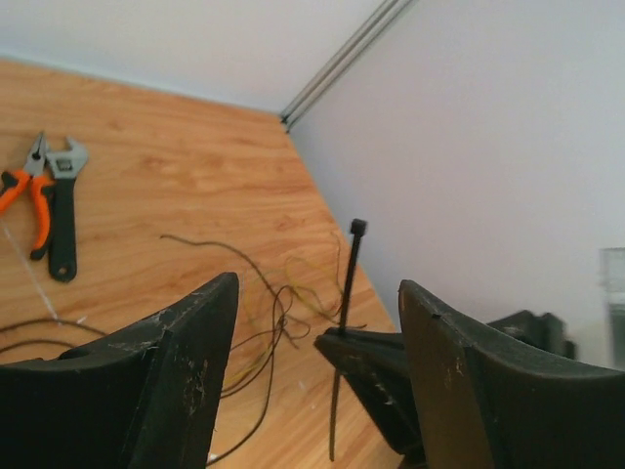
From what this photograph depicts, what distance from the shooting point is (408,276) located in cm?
80.3

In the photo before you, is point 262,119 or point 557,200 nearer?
point 557,200

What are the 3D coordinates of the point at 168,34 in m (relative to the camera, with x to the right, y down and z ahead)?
(-0.229, -0.311, 0.577)

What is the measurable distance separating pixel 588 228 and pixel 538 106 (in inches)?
8.50

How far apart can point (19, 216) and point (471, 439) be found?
46.6cm

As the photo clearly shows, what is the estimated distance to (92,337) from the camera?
0.379 meters

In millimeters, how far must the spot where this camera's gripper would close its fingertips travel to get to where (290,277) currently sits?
481

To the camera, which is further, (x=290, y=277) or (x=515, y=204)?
(x=515, y=204)

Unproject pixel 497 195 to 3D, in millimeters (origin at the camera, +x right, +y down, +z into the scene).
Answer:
(324, -76, 686)

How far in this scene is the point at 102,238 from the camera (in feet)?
1.441

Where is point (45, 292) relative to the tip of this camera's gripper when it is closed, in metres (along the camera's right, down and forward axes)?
(-0.268, 0.035, 0.221)

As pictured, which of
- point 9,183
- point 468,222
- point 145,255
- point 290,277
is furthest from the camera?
point 468,222

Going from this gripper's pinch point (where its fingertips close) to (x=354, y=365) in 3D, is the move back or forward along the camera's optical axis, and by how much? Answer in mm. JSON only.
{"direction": "forward", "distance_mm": 75}

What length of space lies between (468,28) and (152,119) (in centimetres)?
57.4

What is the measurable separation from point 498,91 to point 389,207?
0.295m

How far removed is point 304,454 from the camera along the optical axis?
47.5 cm

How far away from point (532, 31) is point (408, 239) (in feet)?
1.381

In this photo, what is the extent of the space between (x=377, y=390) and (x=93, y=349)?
176 mm

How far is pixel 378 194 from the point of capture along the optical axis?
0.825 metres

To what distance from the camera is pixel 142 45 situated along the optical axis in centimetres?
56.9

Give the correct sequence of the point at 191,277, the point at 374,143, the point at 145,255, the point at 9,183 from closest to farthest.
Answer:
the point at 9,183 < the point at 145,255 < the point at 191,277 < the point at 374,143

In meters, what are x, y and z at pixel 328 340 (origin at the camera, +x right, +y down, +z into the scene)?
(0.006, 0.062, 0.231)

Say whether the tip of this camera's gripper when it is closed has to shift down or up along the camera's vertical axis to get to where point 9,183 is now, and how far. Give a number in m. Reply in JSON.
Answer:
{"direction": "up", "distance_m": 0.074}

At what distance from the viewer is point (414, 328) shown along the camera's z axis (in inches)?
4.67

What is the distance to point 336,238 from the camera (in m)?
0.781

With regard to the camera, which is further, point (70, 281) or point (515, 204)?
point (515, 204)

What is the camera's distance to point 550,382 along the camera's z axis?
0.049 metres
